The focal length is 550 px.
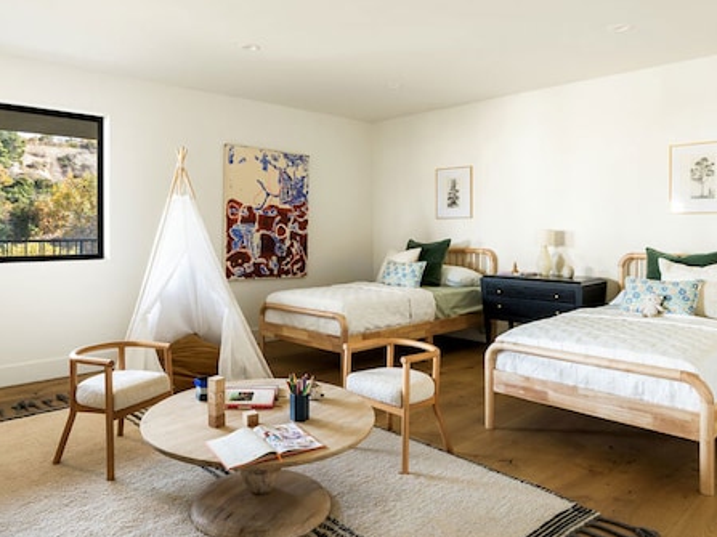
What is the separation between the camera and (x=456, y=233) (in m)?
6.37

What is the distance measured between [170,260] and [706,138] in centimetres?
443

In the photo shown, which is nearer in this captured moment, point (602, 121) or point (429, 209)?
point (602, 121)

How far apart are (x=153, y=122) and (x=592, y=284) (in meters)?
4.23

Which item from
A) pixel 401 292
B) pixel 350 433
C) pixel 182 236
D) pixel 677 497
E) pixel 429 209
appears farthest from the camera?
pixel 429 209

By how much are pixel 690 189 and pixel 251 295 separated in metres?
4.14

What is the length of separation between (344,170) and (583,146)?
8.75ft

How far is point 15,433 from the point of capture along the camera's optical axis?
324 cm

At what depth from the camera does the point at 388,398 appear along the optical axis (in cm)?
292

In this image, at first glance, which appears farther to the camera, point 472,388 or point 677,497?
point 472,388

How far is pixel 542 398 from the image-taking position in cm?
334

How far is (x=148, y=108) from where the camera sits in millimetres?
4977

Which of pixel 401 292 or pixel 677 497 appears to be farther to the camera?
pixel 401 292

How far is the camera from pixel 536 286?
5184 mm

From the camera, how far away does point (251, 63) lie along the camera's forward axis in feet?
14.9

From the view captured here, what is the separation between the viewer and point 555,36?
13.6 ft

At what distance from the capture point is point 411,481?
9.07 feet

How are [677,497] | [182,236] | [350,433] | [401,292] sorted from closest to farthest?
[350,433] → [677,497] → [182,236] → [401,292]

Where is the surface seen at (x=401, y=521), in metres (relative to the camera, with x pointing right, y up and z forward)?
(0.18, -1.09, 2.38)

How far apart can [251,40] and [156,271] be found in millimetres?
1880

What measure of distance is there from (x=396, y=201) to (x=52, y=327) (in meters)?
4.13

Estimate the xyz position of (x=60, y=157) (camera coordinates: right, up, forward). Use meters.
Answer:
(-2.59, 0.96, 4.58)

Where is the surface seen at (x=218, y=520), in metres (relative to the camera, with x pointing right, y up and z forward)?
(-0.59, -1.06, 2.27)
